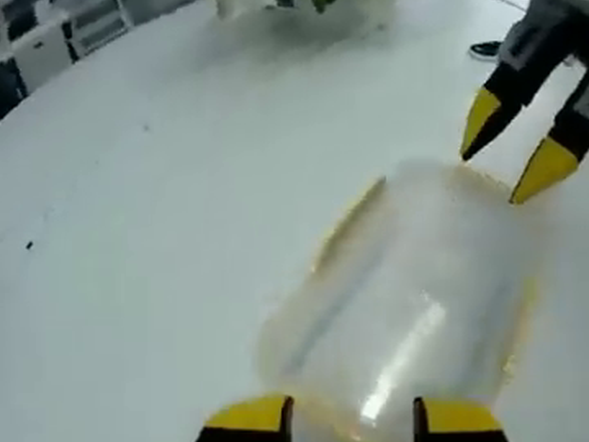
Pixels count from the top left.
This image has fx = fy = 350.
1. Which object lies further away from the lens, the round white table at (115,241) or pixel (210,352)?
round white table at (115,241)
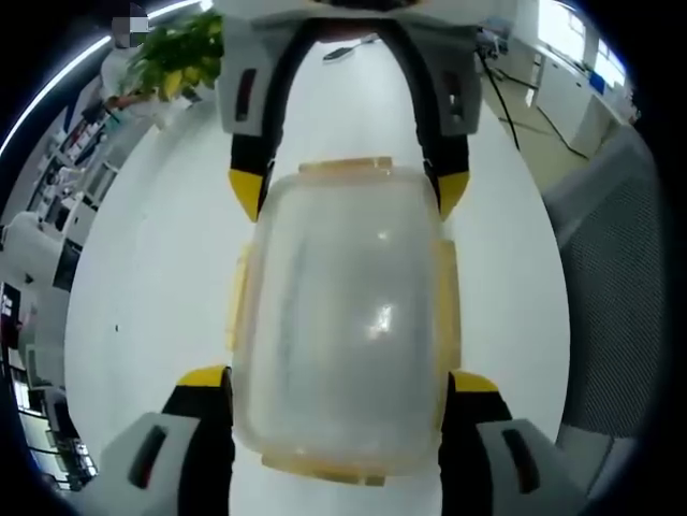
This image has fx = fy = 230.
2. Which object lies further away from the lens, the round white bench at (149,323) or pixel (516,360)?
round white bench at (149,323)
